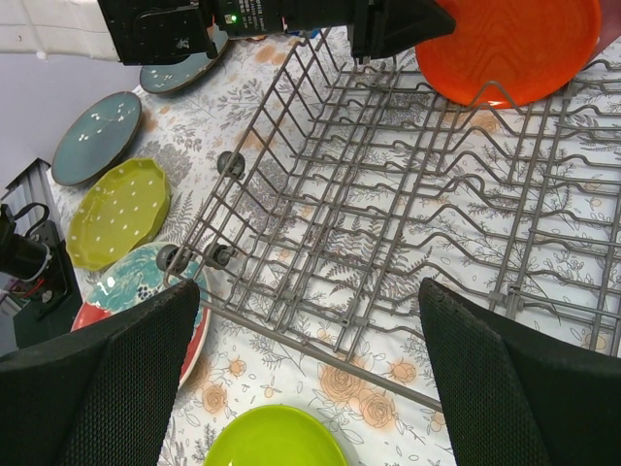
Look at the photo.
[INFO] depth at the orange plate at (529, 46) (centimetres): 34.9
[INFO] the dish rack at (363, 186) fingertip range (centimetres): 29.6
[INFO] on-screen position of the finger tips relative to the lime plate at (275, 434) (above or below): above
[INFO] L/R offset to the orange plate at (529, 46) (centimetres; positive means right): 20.2
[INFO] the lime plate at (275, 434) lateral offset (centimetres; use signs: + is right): -3.1
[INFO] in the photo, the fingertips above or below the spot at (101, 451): above
